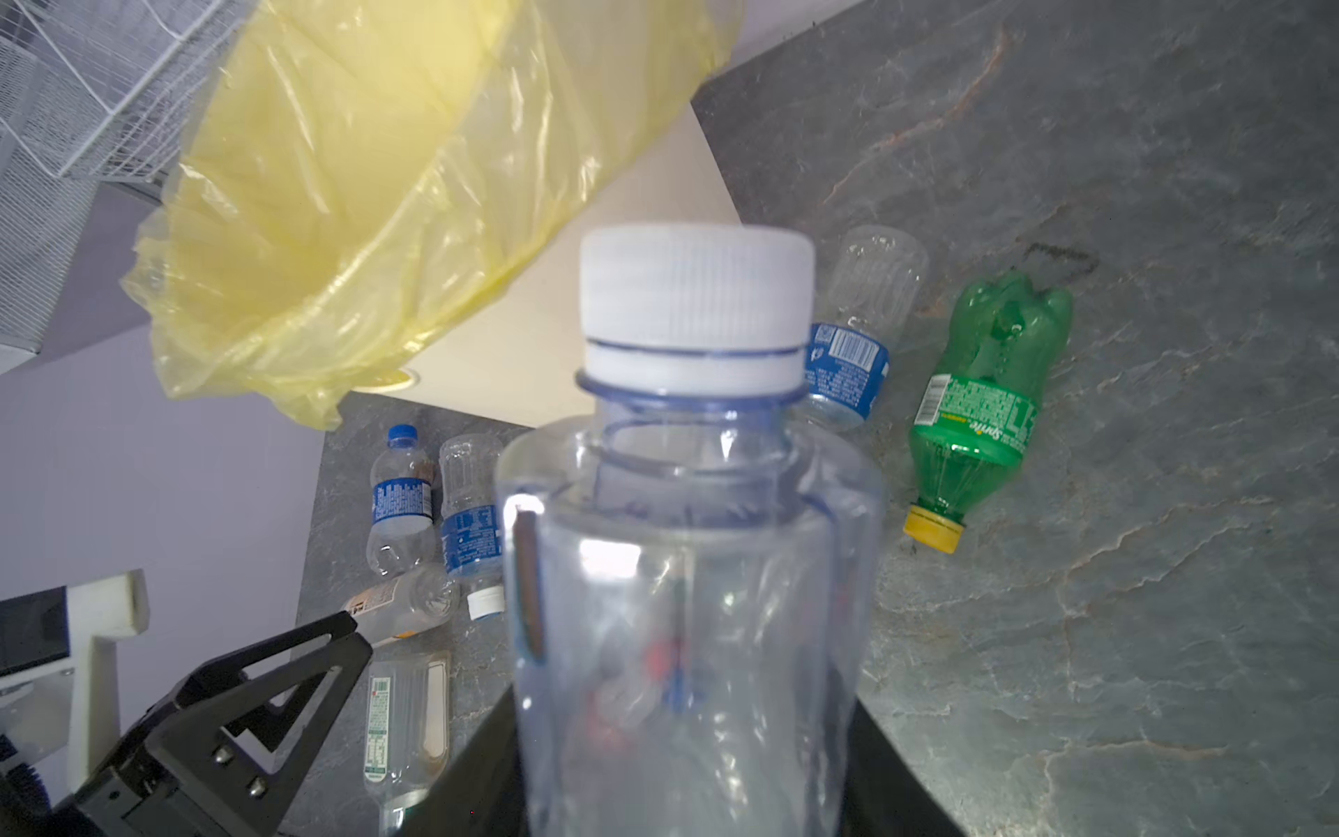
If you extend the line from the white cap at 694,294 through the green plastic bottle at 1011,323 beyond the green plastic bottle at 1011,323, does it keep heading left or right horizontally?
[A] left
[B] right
[B] right
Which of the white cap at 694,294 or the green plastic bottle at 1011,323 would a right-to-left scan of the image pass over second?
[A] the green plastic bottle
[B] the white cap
[B] the white cap
